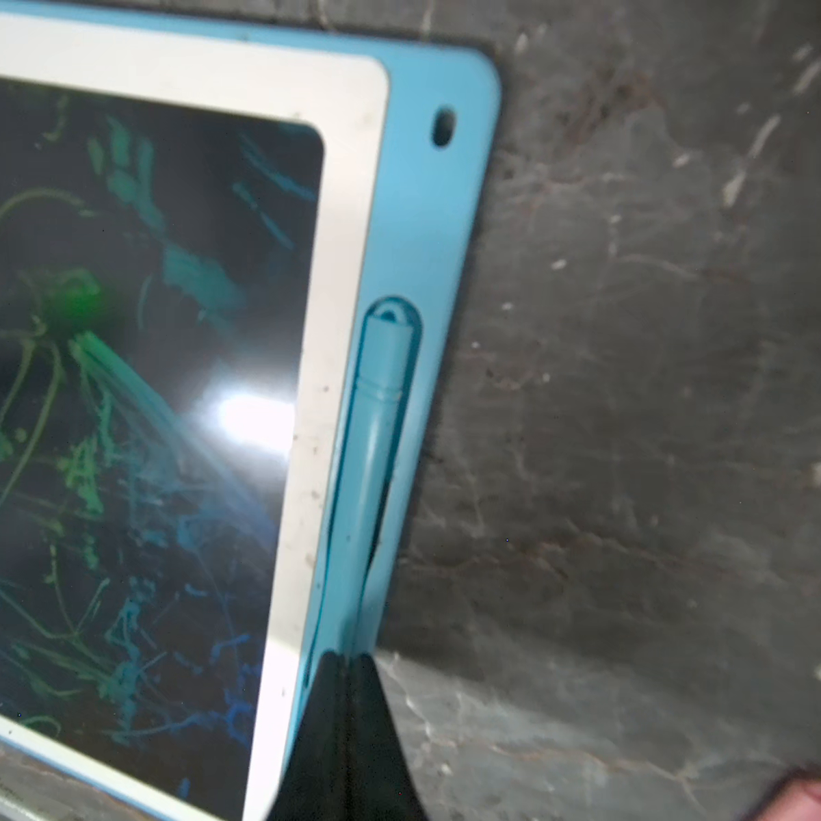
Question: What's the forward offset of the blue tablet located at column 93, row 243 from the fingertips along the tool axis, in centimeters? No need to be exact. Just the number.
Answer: 3

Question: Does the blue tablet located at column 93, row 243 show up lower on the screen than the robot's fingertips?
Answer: no

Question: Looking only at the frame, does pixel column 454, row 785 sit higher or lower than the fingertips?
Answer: lower

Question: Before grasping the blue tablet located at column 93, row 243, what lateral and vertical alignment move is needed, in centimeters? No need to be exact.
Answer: left by 5, up by 8

